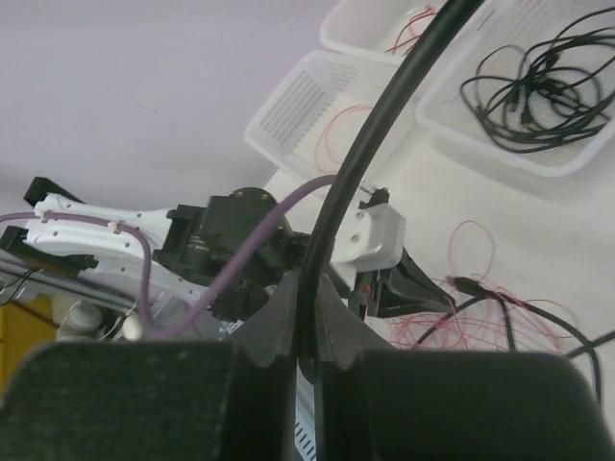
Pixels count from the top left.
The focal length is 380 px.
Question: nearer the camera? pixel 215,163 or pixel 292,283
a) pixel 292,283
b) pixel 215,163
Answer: a

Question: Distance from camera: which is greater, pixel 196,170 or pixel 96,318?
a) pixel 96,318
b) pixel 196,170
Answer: a

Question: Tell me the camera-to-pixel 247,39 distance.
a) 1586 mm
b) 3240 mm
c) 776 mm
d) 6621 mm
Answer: c

